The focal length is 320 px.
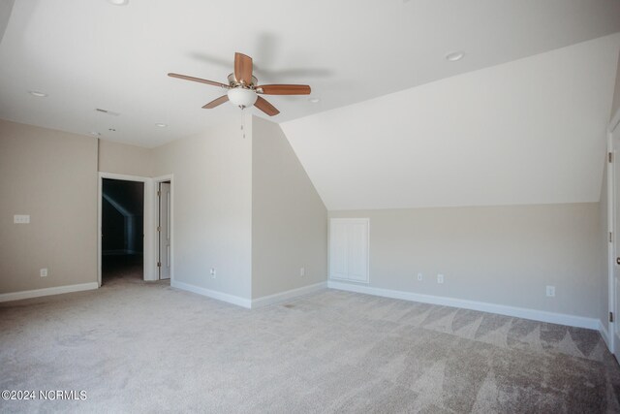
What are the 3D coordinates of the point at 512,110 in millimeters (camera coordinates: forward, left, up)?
(3117, -1996, 953)

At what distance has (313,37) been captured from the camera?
2494 mm

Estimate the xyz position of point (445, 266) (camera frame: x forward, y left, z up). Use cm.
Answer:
(440, -188, -82)

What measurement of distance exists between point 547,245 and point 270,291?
3496 millimetres

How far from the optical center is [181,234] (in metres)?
5.40

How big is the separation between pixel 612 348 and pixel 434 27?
3.12m

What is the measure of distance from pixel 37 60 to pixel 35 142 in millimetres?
2693

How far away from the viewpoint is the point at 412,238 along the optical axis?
4715mm

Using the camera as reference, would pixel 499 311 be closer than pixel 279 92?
No

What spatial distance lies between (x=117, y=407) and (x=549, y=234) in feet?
14.7

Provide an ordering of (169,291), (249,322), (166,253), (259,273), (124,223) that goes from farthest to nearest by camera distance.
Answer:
1. (124,223)
2. (166,253)
3. (169,291)
4. (259,273)
5. (249,322)

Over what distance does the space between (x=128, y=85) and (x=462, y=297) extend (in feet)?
15.7

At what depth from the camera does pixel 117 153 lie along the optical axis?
18.9 ft

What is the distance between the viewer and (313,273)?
17.2 ft

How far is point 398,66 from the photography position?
2918mm

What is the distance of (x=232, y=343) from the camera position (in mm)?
3031

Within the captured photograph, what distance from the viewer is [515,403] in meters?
2.06

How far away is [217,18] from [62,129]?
4.28 metres

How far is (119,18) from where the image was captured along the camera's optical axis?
2.30 meters

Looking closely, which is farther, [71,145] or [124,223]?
[124,223]

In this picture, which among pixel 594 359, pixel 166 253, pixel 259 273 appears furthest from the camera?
pixel 166 253

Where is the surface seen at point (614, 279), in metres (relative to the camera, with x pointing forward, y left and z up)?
(2.84, -2.73, -0.65)

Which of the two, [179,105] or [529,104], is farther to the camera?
[179,105]
